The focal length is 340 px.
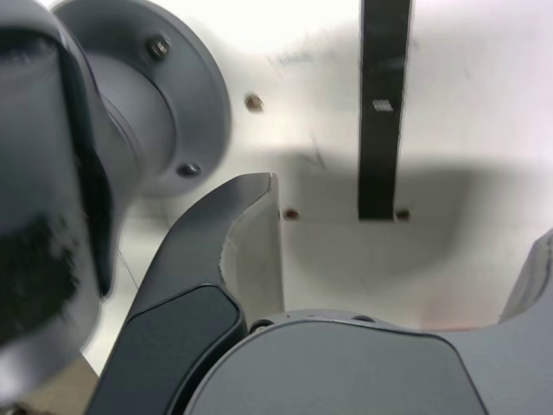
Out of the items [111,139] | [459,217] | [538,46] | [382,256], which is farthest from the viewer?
[382,256]

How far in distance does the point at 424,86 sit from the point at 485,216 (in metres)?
0.083

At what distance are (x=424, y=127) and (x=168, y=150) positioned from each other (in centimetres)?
12.3

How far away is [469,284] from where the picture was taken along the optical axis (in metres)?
0.213

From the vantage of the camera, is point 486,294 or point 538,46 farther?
point 486,294

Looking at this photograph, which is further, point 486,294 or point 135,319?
point 486,294

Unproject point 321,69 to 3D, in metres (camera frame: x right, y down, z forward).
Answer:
(0.022, -0.064, 0.155)

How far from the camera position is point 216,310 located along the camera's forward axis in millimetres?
69

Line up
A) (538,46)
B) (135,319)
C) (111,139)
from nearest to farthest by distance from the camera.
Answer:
(135,319) → (111,139) → (538,46)

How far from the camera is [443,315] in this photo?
0.233m

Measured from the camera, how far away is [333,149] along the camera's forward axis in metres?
0.177

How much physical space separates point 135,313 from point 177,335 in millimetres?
12

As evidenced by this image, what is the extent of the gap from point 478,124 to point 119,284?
271 millimetres

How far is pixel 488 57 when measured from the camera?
14.1 cm

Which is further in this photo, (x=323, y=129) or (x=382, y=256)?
(x=382, y=256)

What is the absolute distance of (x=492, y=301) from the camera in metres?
0.218

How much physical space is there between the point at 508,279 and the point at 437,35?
15.3cm

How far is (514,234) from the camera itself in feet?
0.613

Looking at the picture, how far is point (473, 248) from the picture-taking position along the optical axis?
0.197m

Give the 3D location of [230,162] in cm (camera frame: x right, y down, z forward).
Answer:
(-2.5, -2.6, 19.2)

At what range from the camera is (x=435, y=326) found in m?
0.241

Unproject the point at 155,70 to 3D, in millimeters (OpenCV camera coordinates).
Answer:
(-52, -61, 148)

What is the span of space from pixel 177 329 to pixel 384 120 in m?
0.138
